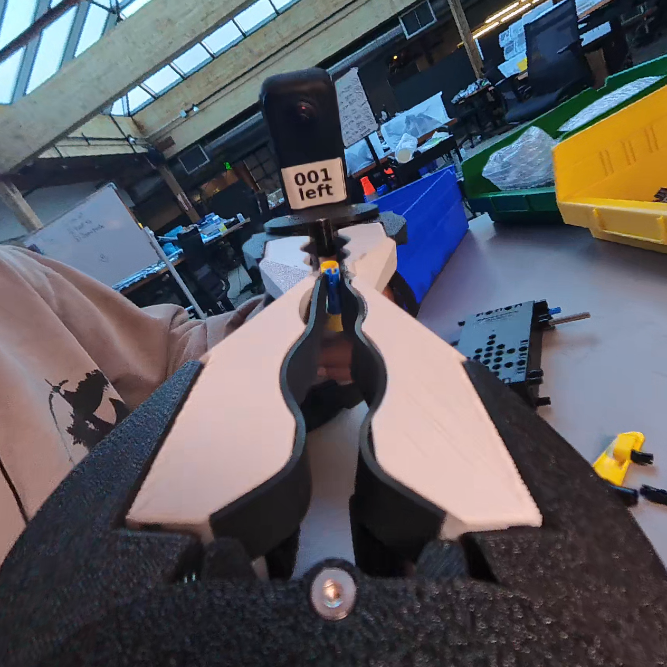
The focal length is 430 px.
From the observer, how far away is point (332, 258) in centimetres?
24.8

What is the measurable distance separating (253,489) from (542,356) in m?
0.29

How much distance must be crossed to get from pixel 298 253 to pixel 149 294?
3991 millimetres

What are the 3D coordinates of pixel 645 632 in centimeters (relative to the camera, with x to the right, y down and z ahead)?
(3.8, 3.6, 5.3)

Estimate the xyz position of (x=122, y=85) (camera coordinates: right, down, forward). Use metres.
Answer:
(-2.427, -2.877, 4.789)

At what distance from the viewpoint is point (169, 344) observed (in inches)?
16.56

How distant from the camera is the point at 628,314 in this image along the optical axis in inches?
11.97

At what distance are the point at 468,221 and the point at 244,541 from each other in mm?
737

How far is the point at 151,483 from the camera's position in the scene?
0.07 meters

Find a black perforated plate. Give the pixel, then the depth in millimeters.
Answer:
[504, 346], 305 millimeters

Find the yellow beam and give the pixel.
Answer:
(329, 265)

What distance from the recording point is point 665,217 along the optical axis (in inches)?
11.63

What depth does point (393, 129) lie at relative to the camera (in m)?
2.79

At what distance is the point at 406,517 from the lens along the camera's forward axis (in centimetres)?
7.0

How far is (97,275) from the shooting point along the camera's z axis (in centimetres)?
316.6

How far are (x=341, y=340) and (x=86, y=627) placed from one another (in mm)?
209
